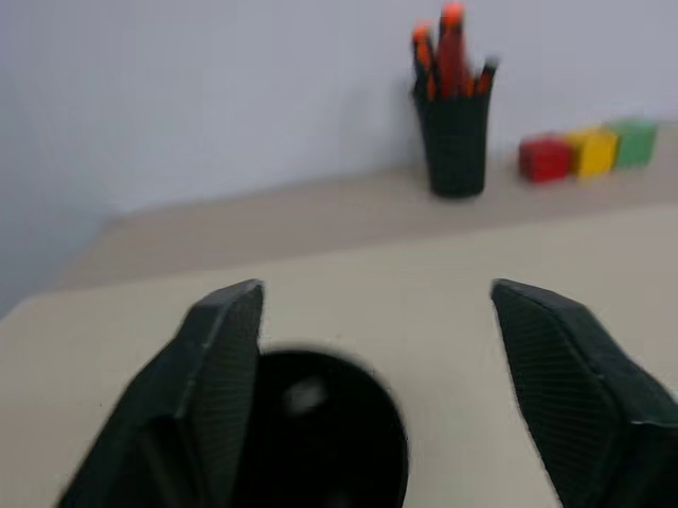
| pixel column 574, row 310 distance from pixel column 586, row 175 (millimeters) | 462 |
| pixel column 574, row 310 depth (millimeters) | 74 |
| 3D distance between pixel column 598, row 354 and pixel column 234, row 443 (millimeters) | 64 |
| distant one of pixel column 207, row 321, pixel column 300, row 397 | pixel column 300, row 397 |
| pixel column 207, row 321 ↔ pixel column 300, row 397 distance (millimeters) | 93 |
